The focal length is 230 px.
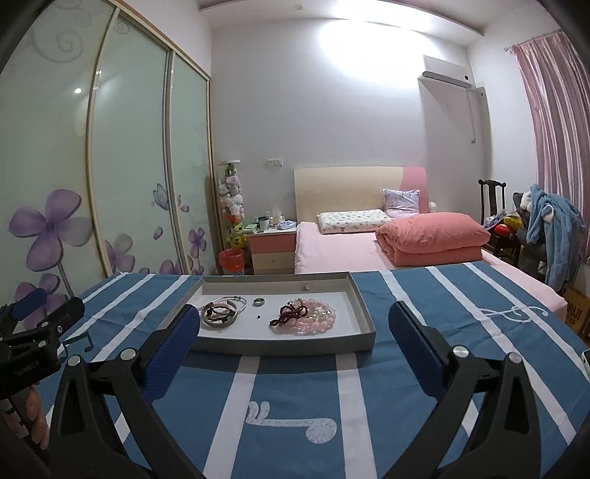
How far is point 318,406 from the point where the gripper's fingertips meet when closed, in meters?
0.170

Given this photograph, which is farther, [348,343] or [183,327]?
[348,343]

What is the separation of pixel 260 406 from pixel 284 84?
2.666m

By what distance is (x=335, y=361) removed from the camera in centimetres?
27.2

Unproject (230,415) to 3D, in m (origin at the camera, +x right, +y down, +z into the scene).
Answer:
(-0.072, 0.198, 0.190)

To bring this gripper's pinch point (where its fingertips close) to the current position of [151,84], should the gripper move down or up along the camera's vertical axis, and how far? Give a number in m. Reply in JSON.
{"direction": "up", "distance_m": 1.158}

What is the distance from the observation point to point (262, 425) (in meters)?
0.180

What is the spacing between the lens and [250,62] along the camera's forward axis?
201.1cm

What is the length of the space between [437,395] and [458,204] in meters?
3.072

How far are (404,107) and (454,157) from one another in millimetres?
870

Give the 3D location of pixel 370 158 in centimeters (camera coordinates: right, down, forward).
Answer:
(81.6, -87.5, 226.4)

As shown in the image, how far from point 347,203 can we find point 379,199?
0.354 metres

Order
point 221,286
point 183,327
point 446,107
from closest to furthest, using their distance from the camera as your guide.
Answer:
point 183,327
point 221,286
point 446,107

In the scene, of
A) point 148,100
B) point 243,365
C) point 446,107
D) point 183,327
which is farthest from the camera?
point 446,107

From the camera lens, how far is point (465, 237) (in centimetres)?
110.2

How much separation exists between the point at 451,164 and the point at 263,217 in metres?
2.372

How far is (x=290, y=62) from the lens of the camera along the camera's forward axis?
2003 mm

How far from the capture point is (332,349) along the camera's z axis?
0.279 meters

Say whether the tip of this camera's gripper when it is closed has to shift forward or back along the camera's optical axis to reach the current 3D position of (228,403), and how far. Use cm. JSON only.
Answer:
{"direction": "forward", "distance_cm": 7.8}

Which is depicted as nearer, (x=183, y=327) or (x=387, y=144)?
(x=183, y=327)

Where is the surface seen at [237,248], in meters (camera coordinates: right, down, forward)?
(-0.595, 0.094, 2.300)

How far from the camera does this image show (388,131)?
7.124 ft

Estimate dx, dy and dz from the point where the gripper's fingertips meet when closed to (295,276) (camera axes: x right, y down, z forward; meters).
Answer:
(-0.001, 0.044, 0.349)

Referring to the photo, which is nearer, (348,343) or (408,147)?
(348,343)

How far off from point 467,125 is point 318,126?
2016 millimetres

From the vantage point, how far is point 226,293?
470 millimetres

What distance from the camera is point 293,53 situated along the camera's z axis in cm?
196.8
